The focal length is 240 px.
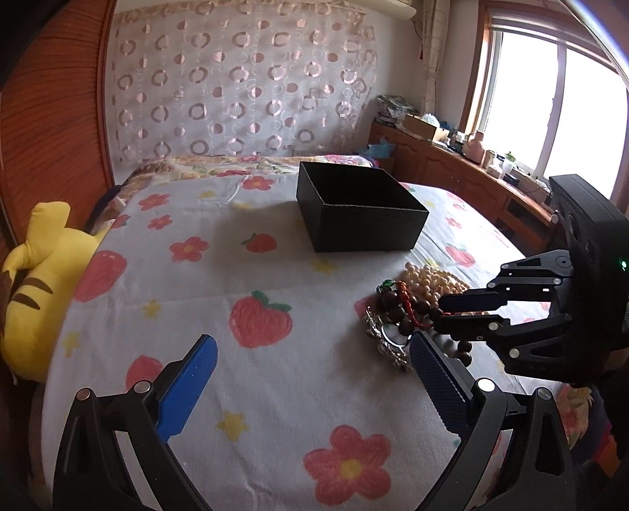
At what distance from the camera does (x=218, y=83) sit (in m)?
1.38

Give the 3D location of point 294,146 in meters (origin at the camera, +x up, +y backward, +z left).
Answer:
(1.092, -1.979, 0.178)

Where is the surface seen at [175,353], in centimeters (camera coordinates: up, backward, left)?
(-6.1, -14.5, 9.9)

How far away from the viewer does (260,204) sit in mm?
317

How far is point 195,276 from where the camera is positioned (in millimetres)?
204

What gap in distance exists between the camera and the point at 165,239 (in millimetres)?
237

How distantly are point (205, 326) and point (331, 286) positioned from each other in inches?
4.53

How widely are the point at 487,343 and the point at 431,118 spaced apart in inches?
77.68

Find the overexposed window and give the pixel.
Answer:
[550,106]

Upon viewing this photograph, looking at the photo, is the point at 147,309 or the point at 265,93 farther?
the point at 265,93

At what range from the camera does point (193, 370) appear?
84 millimetres

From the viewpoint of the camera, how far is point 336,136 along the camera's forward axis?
1.99 meters

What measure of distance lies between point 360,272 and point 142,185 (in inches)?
42.32

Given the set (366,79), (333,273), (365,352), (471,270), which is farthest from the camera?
(366,79)

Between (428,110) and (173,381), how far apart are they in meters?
2.42

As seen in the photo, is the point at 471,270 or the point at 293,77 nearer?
the point at 471,270

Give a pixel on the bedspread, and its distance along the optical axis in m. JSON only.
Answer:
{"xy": [220, 275], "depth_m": 0.210}

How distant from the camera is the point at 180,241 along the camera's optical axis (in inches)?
9.38

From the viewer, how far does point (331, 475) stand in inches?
3.98
